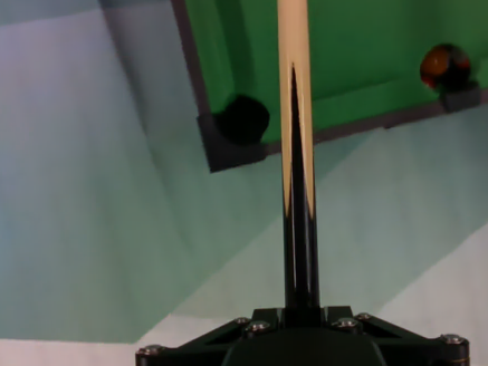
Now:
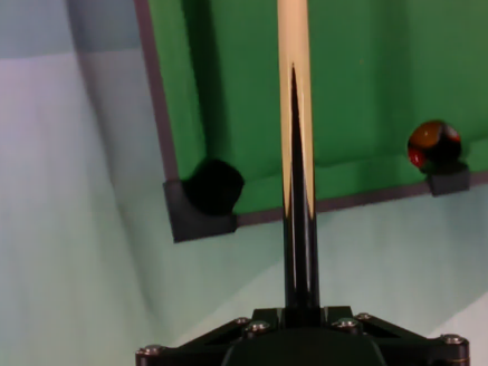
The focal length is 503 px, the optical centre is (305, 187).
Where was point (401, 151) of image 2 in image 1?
[415, 74]
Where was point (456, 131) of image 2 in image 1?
[465, 54]
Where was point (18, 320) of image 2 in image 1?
[64, 267]
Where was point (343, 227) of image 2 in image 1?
[362, 159]
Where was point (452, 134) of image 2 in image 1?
[461, 59]
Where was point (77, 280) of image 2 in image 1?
[117, 225]
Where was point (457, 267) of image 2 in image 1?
[471, 189]
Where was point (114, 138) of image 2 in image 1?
[141, 89]
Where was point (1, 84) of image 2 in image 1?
[31, 44]
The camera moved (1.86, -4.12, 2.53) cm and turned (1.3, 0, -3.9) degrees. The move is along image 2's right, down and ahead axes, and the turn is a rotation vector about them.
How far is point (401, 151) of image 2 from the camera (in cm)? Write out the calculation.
Match in image 1: (415, 74)
Lens distortion: small
With the camera's turn undone = (415, 74) rotated by (-1.3, 0, 3.9) degrees = (421, 94)
Disparity in y = 94 − 151 = -57 px
Pixels from centre = 94 − 187 = -93 px
Depth = (focal length × move down − pixels from centre × move ahead) / disparity = (503 × (-4.12) − (-93) × 2.53) / (-57) = (-2072.36 − (-235.29)) / (-57) = -1837.07 / (-57) = 32.2 cm
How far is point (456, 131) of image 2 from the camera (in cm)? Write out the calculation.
Match in image 1: (465, 54)
Lens distortion: small
With the camera's turn undone = (465, 54) rotated by (-1.3, 0, 3.9) degrees = (472, 77)
Disparity in y = 77 − 131 = -54 px
Pixels from centre = 77 − 187 = -110 px
Depth = (focal length × move down − pixels from centre × move ahead) / disparity = (503 × (-4.12) − (-110) × 2.53) / (-54) = (-2072.36 − (-278.3)) / (-54) = -1794.06 / (-54) = 33.2 cm
